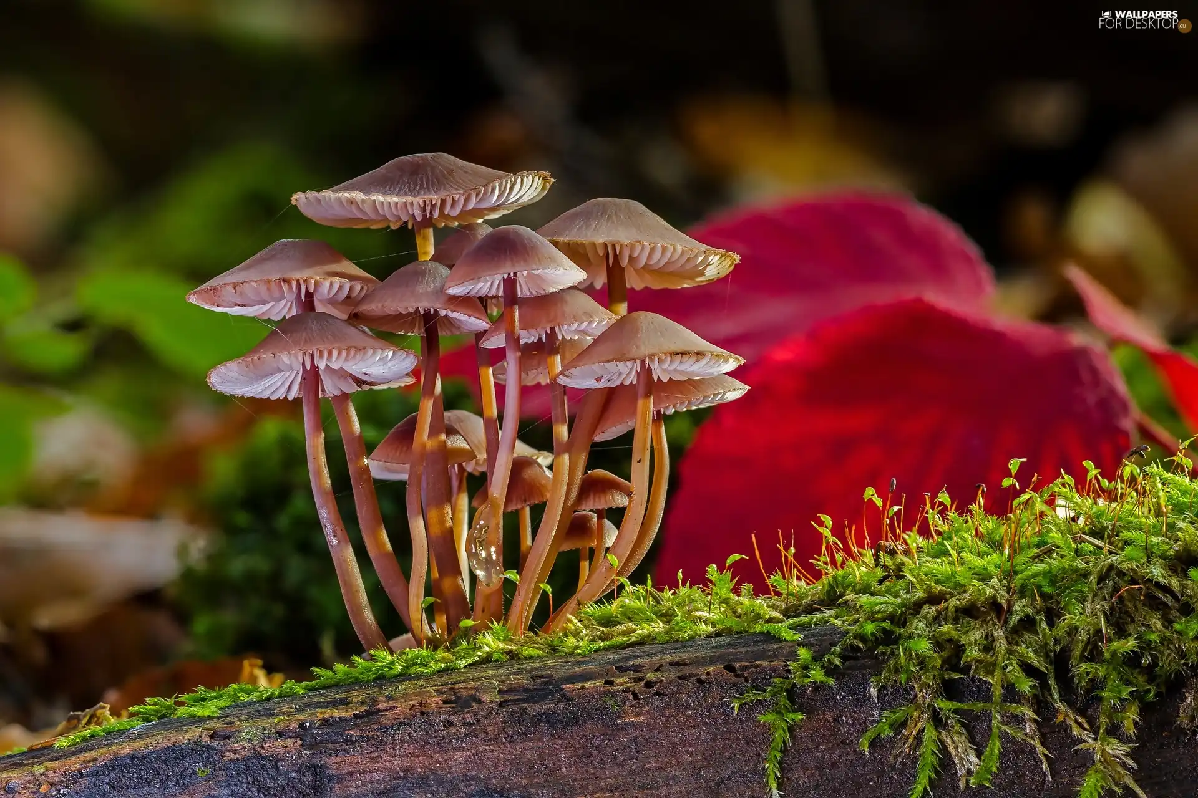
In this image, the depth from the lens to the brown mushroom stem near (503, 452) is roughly 7.2in.
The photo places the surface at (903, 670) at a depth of 6.5in.
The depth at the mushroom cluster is 7.6in.
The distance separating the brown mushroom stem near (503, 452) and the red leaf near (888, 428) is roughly 2.3in.
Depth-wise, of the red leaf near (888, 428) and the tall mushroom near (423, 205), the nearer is the tall mushroom.
